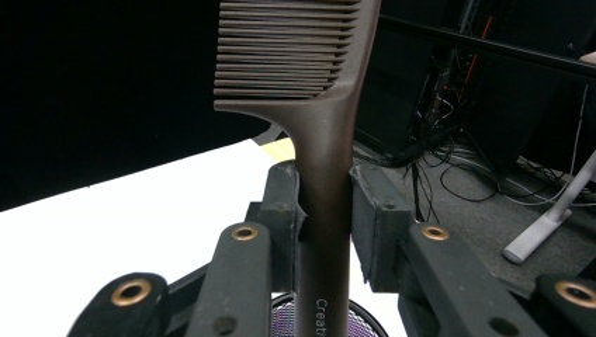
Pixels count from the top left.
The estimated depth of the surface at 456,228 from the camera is 49 inches.
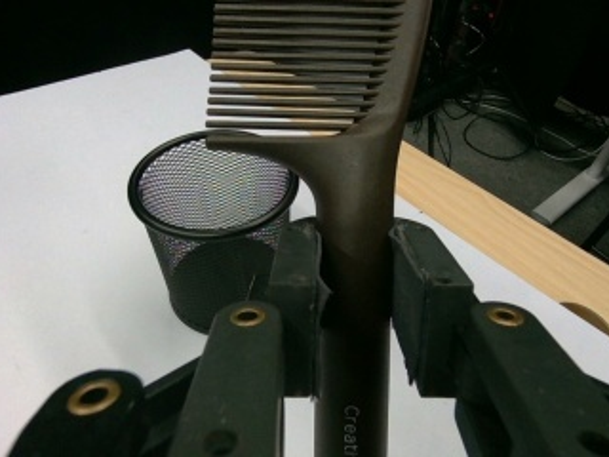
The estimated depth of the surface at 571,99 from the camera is 62 inches.
